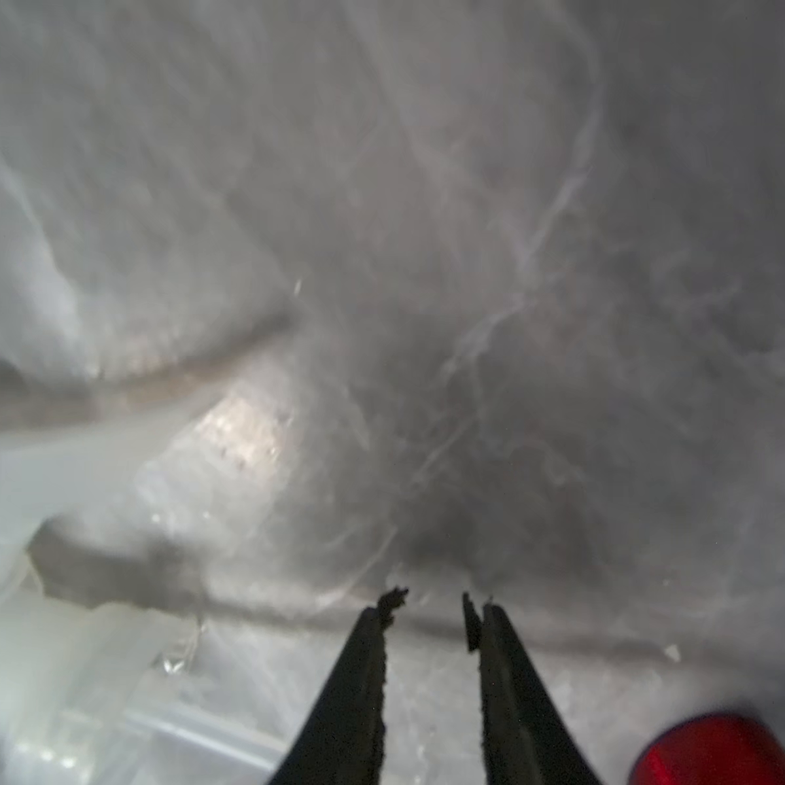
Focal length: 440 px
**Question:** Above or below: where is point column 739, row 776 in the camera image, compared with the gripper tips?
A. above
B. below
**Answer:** B. below

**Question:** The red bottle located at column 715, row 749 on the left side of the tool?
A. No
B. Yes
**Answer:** A. No

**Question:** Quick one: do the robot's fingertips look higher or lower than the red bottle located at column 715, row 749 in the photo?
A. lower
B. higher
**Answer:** B. higher

